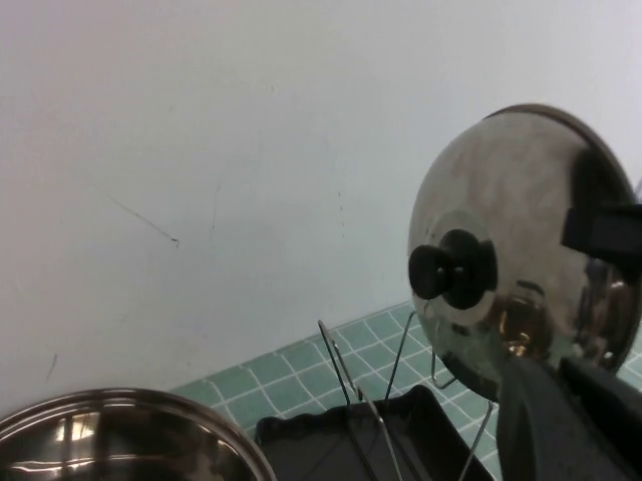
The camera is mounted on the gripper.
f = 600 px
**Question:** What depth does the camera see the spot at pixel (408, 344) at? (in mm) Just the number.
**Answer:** 796

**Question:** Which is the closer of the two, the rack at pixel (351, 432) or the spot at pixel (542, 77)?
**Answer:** rack at pixel (351, 432)

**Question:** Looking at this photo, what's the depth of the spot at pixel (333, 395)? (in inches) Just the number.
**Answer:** 27.3

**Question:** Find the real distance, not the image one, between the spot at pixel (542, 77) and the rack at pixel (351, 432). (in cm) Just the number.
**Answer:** 48.6

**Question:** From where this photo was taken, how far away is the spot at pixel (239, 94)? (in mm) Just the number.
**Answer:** 521

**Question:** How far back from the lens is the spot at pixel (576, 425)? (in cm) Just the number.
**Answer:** 8.5

